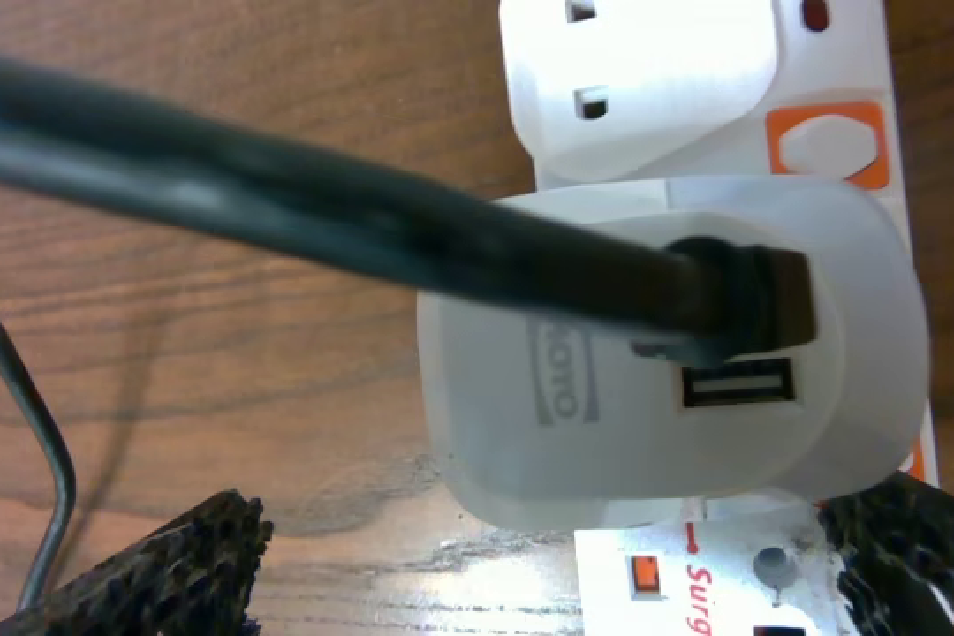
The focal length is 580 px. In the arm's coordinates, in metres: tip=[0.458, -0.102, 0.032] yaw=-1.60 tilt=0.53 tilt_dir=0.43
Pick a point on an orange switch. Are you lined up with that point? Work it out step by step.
Orange switch: pixel (643, 564)
Going straight down, the gripper lands at: (518, 525)
Error right in the image ≈ 0.019 m
Error up in the image ≈ -0.010 m
Image right, in the arm's axes = (cos(yaw), sin(yaw)) = (cos(-1.60), sin(-1.60)) = (-0.029, -1.000)
Image up, in the arm's axes = (-sin(yaw), cos(yaw)) = (1.000, -0.029)
Move = error right * image right + error up * image up = 0.019 * (-0.029, -1.000) + (-0.010) * (1.000, -0.029) = (-0.011, -0.019) m
Goal = tip + move = (0.458, -0.102) + (-0.011, -0.019) = (0.447, -0.121) m
Distance to move = sqrt((-0.011)^2 + (-0.019)^2) = 0.022 m
Lined up (within 0.02 m)? 0.022 >= 0.02, so no
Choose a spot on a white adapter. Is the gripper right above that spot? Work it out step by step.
White adapter: pixel (585, 433)
Going straight down, the gripper lands at: (518, 525)
Error right in the image ≈ 0.013 m
Error up in the image ≈ 0.018 m
Image right, in the arm's axes = (cos(yaw), sin(yaw)) = (cos(-1.60), sin(-1.60)) = (-0.029, -1.000)
Image up, in the arm's axes = (-sin(yaw), cos(yaw)) = (1.000, -0.029)
Move = error right * image right + error up * image up = 0.013 * (-0.029, -1.000) + 0.018 * (1.000, -0.029) = (0.018, -0.014) m
Goal = tip + move = (0.458, -0.102) + (0.018, -0.014) = (0.476, -0.116) m
Distance to move = sqrt(0.018^2 + (-0.014)^2) = 0.023 m
Lined up (within 0.02 m)? 0.023 >= 0.02, so no
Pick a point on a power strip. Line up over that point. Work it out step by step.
Power strip: pixel (668, 87)
Going straight down, the gripper lands at: (518, 525)
Error right in the image ≈ 0.024 m
Error up in the image ≈ 0.076 m
Image right, in the arm's axes = (cos(yaw), sin(yaw)) = (cos(-1.60), sin(-1.60)) = (-0.029, -1.000)
Image up, in the arm's axes = (-sin(yaw), cos(yaw)) = (1.000, -0.029)
Move = error right * image right + error up * image up = 0.024 * (-0.029, -1.000) + 0.076 * (1.000, -0.029) = (0.075, -0.026) m
Goal = tip + move = (0.458, -0.102) + (0.075, -0.026) = (0.533, -0.128) m
Distance to move = sqrt(0.075^2 + (-0.026)^2) = 0.079 m
Lined up already (within 0.02 m)? 0.079 >= 0.02, so no
